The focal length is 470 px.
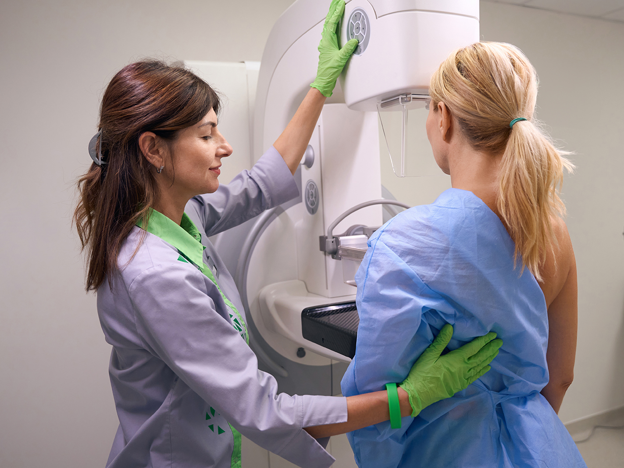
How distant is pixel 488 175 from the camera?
33.8 inches

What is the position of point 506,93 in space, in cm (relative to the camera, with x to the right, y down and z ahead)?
(34, -25, 82)

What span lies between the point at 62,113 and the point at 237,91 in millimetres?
595

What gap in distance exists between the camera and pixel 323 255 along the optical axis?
146cm

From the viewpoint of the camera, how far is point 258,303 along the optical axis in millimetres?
1605

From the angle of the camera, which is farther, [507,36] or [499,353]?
[507,36]

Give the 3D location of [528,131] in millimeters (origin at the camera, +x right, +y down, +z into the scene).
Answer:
(357, -169, 770)

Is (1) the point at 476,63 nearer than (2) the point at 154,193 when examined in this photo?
Yes

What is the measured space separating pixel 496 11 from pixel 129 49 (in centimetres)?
186

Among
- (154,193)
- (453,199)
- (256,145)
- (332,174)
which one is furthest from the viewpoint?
(256,145)

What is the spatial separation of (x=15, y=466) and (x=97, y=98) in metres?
1.28

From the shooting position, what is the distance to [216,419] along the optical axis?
0.98 m

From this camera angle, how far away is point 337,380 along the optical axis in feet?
5.83

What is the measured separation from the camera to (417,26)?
0.97 metres

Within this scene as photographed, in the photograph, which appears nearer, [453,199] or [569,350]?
[453,199]

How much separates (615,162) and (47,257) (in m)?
3.10

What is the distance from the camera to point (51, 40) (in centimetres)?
160

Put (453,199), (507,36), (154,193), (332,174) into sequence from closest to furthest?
(453,199)
(154,193)
(332,174)
(507,36)

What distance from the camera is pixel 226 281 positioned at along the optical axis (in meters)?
1.20

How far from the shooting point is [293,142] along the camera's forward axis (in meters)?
1.35

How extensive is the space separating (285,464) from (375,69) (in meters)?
1.41

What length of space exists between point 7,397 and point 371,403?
136 cm

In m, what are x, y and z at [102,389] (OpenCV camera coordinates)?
(-0.75, 0.56, 1.72)
